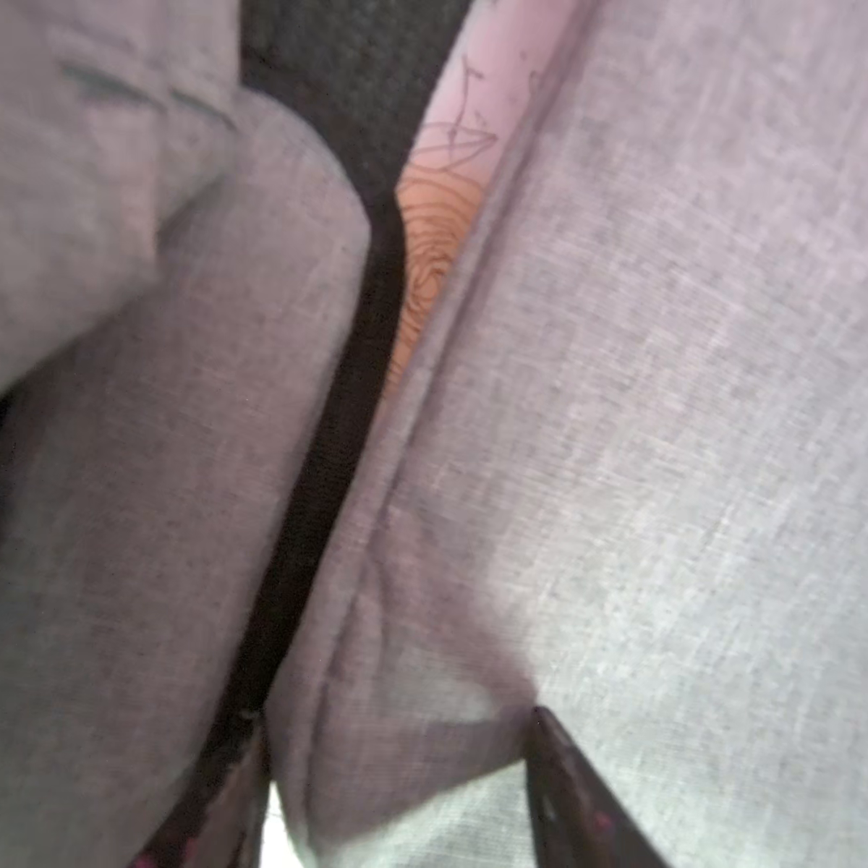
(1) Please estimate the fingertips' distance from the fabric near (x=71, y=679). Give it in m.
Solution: 0.058 m
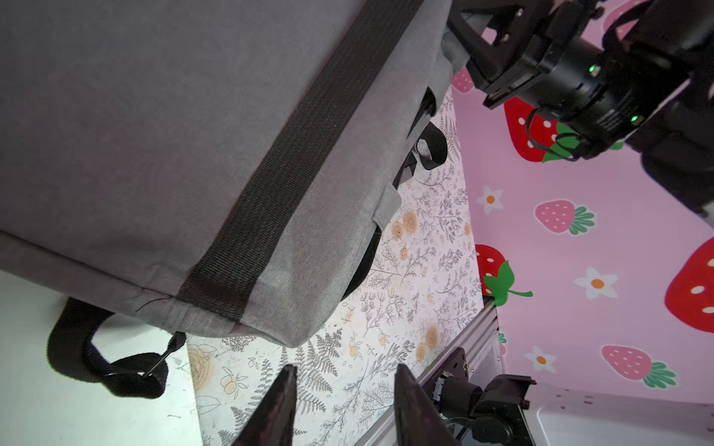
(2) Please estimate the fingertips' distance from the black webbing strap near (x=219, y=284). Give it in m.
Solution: 0.089 m
